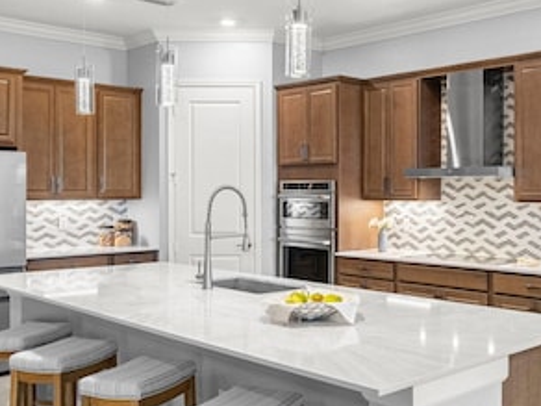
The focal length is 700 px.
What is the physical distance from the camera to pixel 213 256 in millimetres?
6350

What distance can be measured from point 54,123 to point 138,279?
2979 mm

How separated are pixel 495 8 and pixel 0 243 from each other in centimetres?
421

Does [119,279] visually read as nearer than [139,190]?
Yes

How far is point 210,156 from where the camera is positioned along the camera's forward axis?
257 inches

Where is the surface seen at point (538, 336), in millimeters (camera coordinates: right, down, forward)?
(935, 468, 2355)

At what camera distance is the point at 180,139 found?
654cm

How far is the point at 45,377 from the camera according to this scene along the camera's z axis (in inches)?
131

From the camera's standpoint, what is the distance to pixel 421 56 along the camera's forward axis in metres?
5.99

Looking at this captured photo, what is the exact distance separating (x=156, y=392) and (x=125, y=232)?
13.8ft

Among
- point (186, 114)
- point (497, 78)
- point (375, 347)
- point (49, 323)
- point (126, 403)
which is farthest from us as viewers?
point (186, 114)

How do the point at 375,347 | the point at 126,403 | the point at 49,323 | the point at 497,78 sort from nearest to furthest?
the point at 375,347, the point at 126,403, the point at 49,323, the point at 497,78

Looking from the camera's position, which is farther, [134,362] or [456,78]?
[456,78]

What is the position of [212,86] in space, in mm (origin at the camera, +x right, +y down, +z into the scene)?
(-512, -1059, 6532)

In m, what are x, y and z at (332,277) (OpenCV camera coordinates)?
(0.53, 0.63, 5.92)

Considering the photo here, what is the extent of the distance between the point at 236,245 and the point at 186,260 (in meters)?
0.53

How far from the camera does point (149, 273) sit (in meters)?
4.31

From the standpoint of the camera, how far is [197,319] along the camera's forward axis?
2.77 m

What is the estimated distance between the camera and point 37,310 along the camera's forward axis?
4.31 metres

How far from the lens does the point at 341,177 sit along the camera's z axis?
5.89 meters

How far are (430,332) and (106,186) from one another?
192 inches

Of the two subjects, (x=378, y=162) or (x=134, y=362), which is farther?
(x=378, y=162)

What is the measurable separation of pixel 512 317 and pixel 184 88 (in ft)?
14.6
